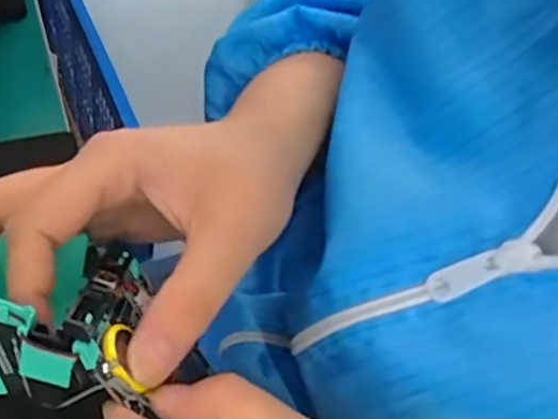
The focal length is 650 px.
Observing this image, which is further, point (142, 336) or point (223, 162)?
point (223, 162)

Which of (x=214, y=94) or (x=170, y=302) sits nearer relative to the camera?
(x=170, y=302)

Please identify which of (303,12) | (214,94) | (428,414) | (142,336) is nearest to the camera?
(142,336)

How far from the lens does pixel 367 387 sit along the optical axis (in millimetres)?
251

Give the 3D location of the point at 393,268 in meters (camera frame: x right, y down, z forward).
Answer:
(0.040, 0.021, 0.251)

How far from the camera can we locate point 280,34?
34.5 cm

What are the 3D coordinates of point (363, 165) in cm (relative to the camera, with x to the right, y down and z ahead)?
(3.3, -1.8, 28.2)

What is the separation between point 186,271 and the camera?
224 millimetres

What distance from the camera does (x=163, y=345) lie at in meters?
0.215

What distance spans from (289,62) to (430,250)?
13.4cm

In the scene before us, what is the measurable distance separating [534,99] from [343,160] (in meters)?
0.073

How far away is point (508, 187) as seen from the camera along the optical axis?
0.811 ft

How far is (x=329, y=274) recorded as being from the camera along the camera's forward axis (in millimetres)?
261

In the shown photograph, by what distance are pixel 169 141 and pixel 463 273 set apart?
11.3cm

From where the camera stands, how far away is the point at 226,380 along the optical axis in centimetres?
21.8

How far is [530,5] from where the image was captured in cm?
25.1

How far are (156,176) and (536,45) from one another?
0.138 metres

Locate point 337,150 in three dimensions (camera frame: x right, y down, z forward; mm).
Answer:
(23, -25, 290)

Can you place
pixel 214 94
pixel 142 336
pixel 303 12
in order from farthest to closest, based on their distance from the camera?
pixel 214 94
pixel 303 12
pixel 142 336

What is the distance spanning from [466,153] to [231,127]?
0.089 meters

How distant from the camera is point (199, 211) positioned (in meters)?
0.239

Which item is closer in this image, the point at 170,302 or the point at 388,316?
the point at 170,302

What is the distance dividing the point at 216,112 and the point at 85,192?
170 millimetres
